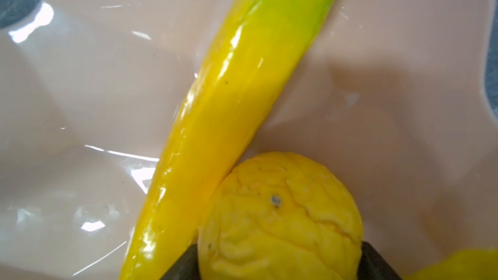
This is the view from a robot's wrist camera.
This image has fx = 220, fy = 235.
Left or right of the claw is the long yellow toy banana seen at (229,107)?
left

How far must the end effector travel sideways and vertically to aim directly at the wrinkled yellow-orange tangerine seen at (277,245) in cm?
0.2 centimeters left, 2.5 centimeters up

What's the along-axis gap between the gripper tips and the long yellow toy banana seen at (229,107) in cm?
about 1.5 centimeters

